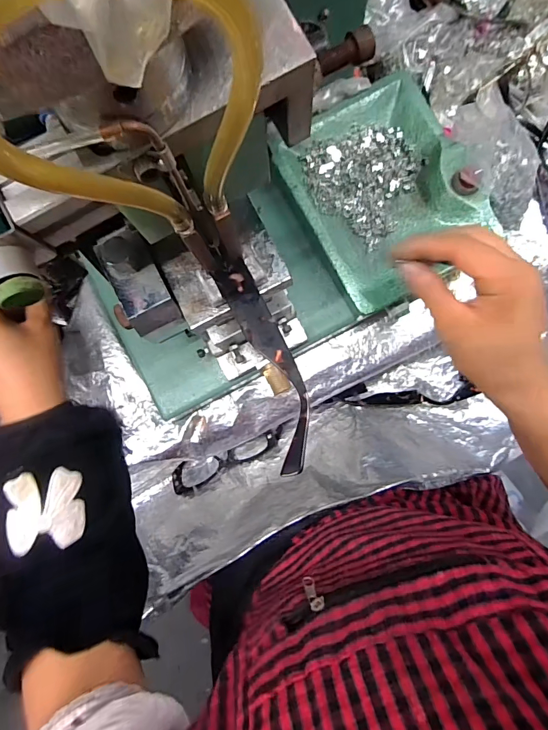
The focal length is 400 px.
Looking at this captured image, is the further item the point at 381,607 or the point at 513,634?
the point at 381,607

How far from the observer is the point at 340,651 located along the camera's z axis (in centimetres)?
23.7

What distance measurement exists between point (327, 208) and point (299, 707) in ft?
1.25

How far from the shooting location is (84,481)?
0.34 metres

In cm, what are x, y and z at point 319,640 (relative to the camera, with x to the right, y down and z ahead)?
(2.8, 17.1, 25.0)

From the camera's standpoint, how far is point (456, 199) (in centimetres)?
38.3

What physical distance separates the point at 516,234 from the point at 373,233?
20.7 cm

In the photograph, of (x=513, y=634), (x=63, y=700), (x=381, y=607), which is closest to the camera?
(x=513, y=634)

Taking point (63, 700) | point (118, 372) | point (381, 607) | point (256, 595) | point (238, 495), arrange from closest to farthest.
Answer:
point (381, 607) < point (63, 700) < point (256, 595) < point (118, 372) < point (238, 495)

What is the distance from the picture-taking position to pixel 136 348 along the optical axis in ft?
1.34

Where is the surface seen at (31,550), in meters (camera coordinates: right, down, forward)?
(-0.184, 0.142, 0.306)

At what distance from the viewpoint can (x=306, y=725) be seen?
0.21 metres

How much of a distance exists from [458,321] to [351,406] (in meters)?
0.28

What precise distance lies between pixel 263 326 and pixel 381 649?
0.20m

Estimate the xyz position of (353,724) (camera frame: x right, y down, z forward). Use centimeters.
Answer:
(4.1, 18.5, 20.7)

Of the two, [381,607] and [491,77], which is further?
[491,77]

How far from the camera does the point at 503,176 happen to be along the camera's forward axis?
0.41 metres

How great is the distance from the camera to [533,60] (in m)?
0.46

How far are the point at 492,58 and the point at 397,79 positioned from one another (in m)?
0.17

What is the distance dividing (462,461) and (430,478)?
7.0 cm

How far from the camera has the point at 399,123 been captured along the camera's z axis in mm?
399

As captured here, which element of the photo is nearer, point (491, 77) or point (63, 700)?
point (63, 700)

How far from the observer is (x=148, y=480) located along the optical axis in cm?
56.1
